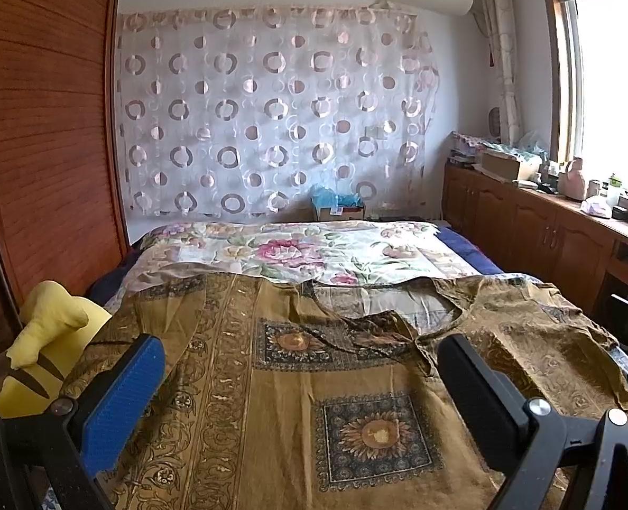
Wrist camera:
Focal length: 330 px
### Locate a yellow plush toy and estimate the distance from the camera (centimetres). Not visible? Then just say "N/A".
<37, 352>, 36 centimeters

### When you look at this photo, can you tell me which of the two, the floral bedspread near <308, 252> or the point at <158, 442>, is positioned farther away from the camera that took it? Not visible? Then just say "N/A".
The floral bedspread near <308, 252>

